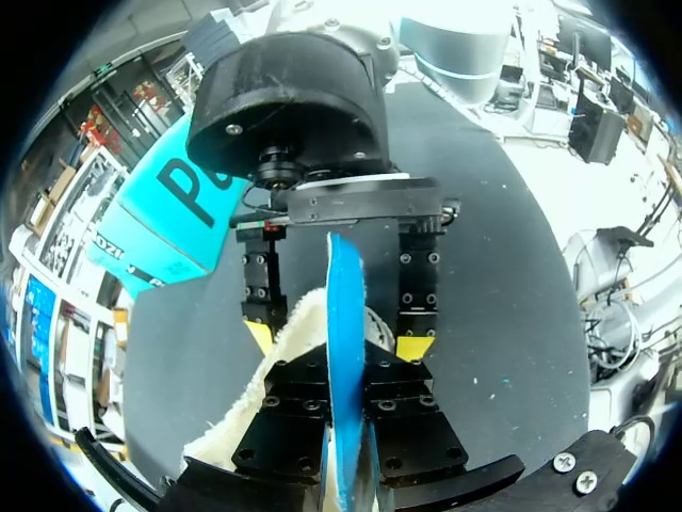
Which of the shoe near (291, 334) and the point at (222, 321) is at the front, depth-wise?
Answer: shoe near (291, 334)
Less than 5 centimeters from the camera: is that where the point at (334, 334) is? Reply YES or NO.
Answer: NO.
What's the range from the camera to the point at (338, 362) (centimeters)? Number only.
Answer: 7.6
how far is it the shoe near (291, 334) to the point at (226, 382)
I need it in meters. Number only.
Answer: 0.114
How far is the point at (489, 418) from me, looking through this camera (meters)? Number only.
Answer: 0.102
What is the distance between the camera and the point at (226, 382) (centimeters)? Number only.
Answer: 16.5
